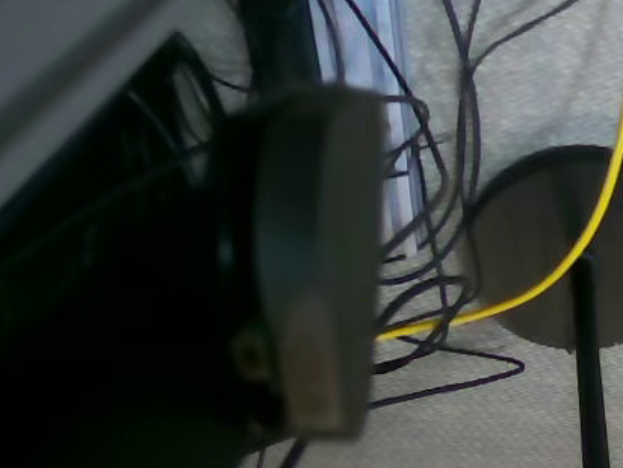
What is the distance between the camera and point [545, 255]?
Roughly 0.727 metres.

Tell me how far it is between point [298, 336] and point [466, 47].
About 0.604 metres.

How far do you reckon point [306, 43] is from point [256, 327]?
0.556 metres

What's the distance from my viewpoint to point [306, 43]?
Estimated at 0.626 metres.

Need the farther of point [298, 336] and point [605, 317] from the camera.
Point [605, 317], by depth.

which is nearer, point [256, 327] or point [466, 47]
Point [256, 327], it seems.

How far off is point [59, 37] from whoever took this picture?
I'd estimate 0.227 metres.

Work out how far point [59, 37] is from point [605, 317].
Roughly 0.643 metres in a straight line.

